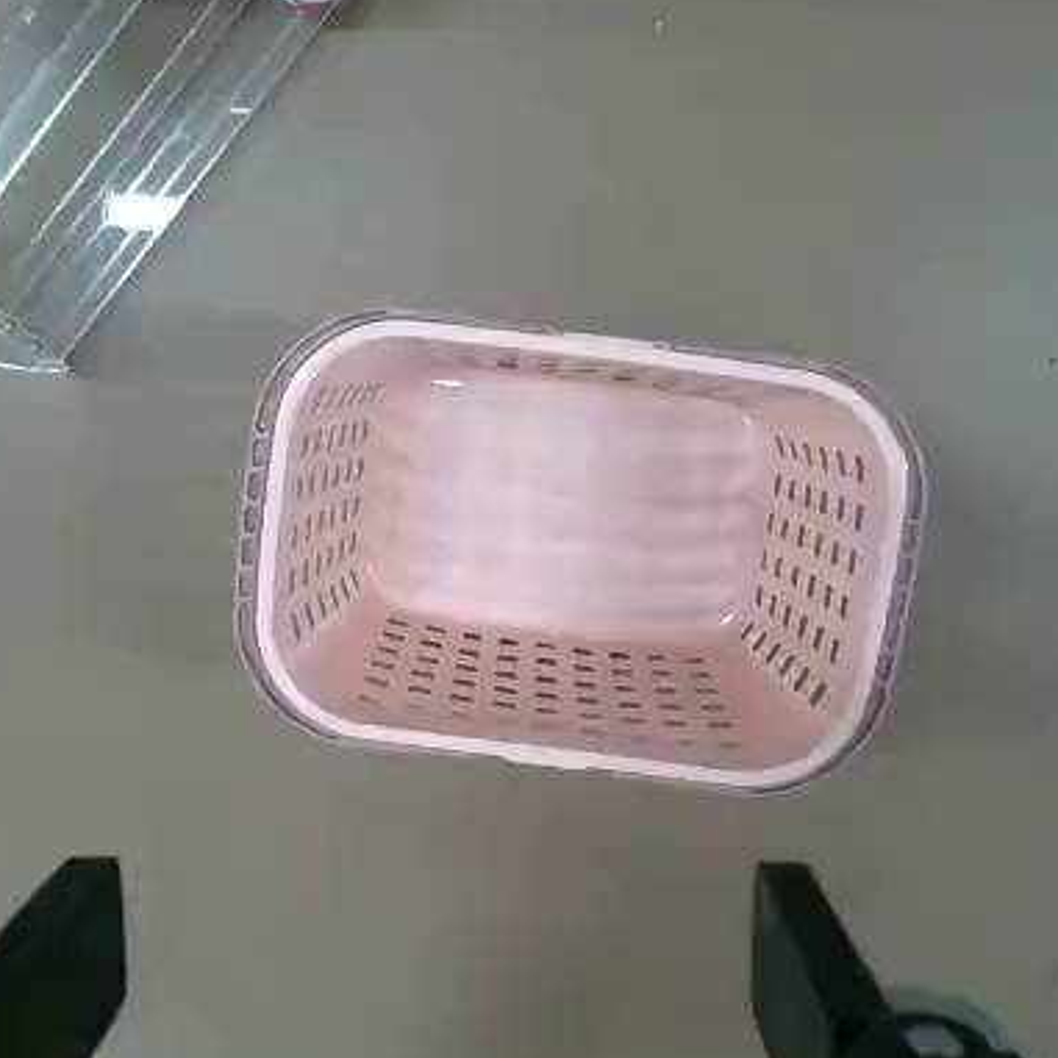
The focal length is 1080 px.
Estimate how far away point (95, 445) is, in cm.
65.1
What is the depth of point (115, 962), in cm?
14.1
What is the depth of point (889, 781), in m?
0.679
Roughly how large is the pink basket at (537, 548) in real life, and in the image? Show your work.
Actual span ≈ 30.0 cm
Opposite edges: (244, 515), (909, 590)
Span in the image = √((909 − 244)² + (590 − 515)²) = 669 px
